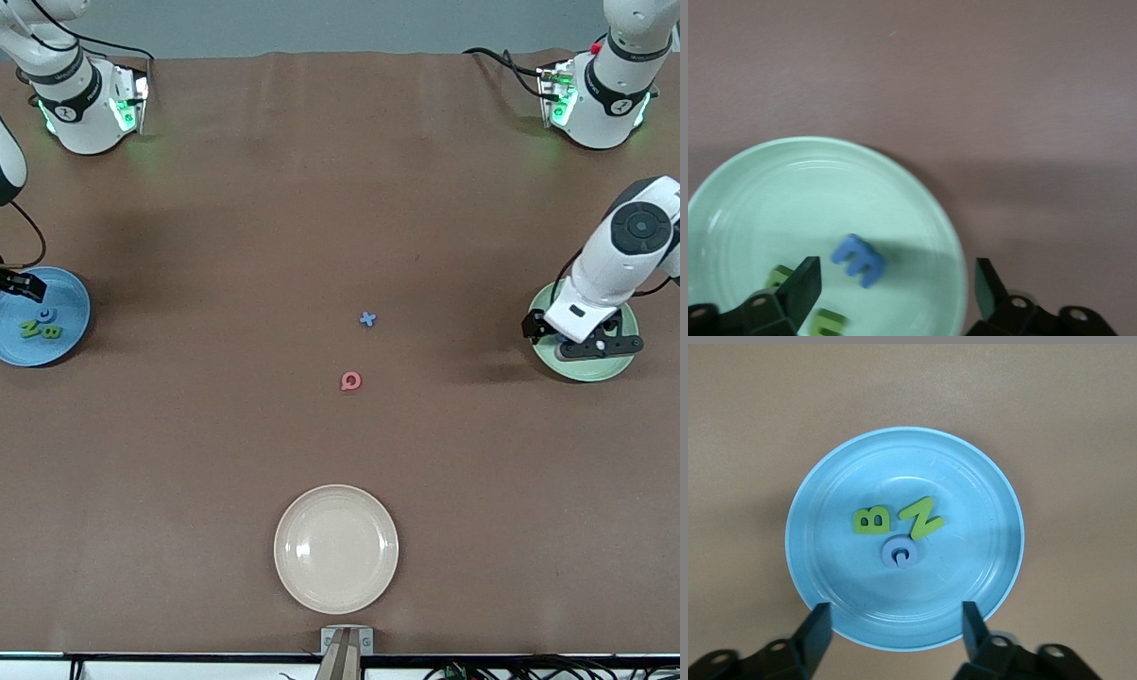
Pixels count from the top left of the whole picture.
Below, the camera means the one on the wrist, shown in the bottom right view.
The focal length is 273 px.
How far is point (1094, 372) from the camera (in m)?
0.22
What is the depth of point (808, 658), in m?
0.12
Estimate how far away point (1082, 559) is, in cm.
26.2
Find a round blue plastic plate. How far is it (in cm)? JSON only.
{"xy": [814, 553], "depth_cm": 23.4}
